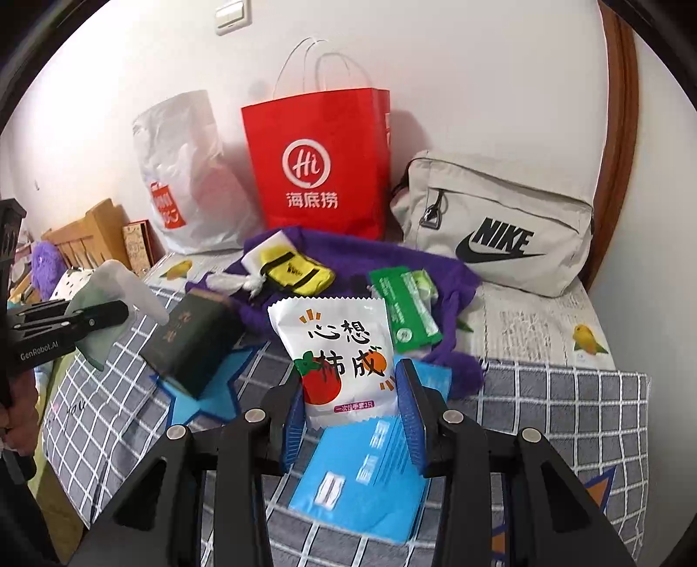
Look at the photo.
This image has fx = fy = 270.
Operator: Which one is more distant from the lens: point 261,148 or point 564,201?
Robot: point 261,148
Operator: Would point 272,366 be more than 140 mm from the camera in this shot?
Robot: yes
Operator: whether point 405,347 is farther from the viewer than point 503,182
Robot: no
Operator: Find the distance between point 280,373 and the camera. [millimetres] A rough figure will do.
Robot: approximately 290 mm
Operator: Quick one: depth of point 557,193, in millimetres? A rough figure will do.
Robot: approximately 308 mm
